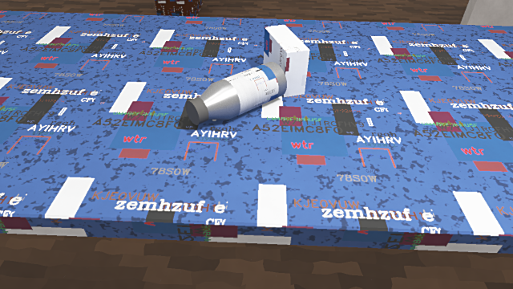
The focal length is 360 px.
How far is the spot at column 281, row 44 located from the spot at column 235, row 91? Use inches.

3.9 inches.

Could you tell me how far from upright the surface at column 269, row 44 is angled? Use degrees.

0°.

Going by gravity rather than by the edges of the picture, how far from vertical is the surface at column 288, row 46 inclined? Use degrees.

89°.

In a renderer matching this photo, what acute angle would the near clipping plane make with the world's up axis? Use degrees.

39°.

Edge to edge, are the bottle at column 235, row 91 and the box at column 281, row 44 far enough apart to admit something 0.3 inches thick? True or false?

False.

